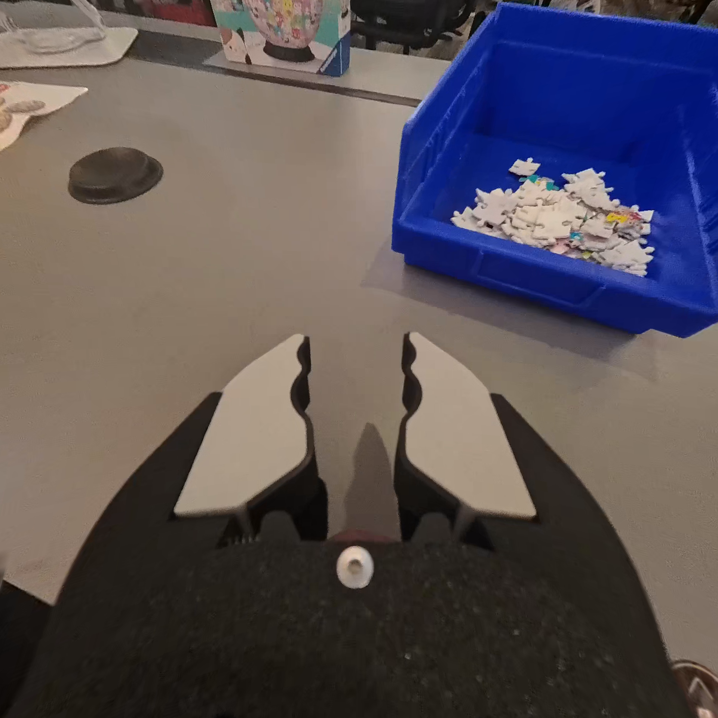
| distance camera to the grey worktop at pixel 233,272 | 0.255 m |
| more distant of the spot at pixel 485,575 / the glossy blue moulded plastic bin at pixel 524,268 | the glossy blue moulded plastic bin at pixel 524,268 |
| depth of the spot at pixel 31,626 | 0.140 m |
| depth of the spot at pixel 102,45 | 0.501 m |
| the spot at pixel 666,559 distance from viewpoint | 0.155 m |
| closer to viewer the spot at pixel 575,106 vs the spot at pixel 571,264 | the spot at pixel 571,264 |
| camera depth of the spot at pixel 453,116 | 0.255 m |
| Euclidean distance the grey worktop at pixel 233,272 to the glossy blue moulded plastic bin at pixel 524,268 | 0.224 m |
